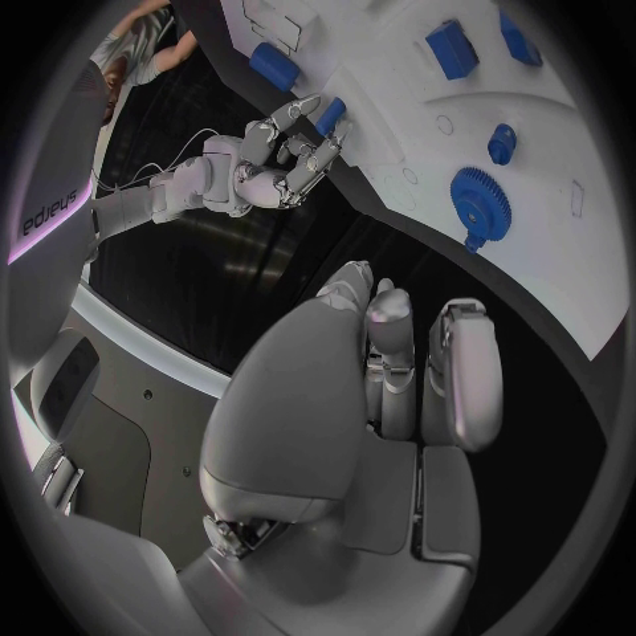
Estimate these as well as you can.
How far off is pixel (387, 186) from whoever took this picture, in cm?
26.6cm, roughly.
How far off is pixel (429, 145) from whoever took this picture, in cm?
12.1cm, roughly.
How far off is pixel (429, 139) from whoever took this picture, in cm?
11.6cm, roughly.
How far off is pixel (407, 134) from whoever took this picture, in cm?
13.4cm, roughly.
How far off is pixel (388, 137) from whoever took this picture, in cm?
15.2cm, roughly.
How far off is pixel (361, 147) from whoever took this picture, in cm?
20.3cm, roughly.
